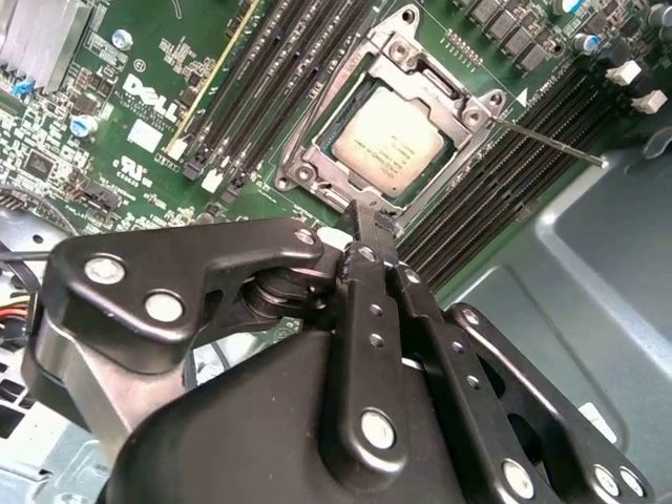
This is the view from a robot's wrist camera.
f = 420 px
### what is distance of the cpu cover located at [441, 100] to the camera
18.9 centimeters.

### I want to know how far the surface at [249, 398] is from the camera.
6.6 centimeters.

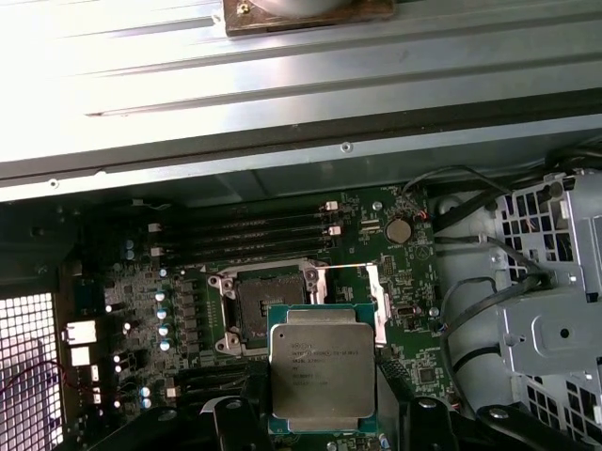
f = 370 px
### what is distance of the surface at [449, 38] to the camera
33.2 centimeters.

### I want to know how far the surface at [141, 26] is from the camera.
34.1 centimeters.

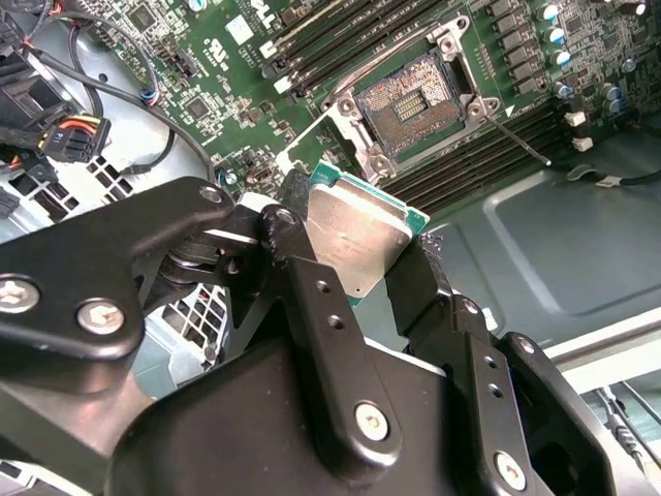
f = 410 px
### what is distance of the surface at [191, 416] to the camera
5.8 centimeters.

### I want to know how far the cpu located at [353, 237] is from the camera.
14.7 centimeters.

